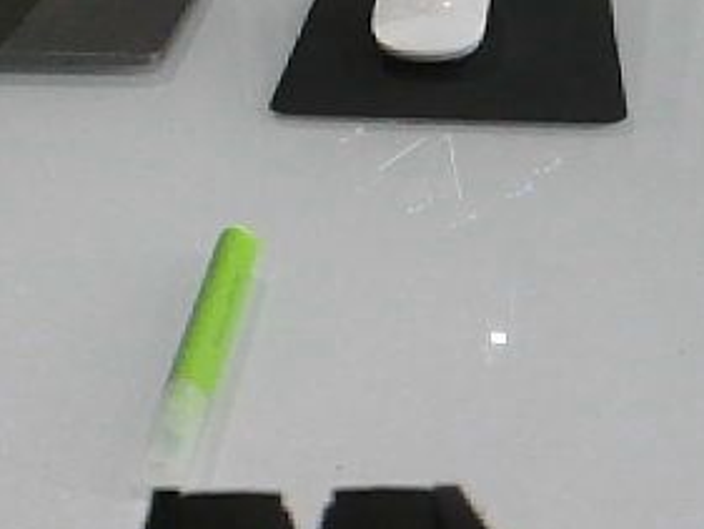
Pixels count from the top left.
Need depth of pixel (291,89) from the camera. ~0.594 metres.
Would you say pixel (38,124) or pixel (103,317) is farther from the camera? Pixel (38,124).
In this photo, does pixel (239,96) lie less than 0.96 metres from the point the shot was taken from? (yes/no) Yes.
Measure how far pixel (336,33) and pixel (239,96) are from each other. ~0.086 metres.
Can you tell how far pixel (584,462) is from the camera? ~0.369 metres.
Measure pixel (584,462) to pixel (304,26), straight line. ~0.358 metres.
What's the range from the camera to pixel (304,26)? ~0.660 metres.
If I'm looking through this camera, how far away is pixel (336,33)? ~0.652 metres.
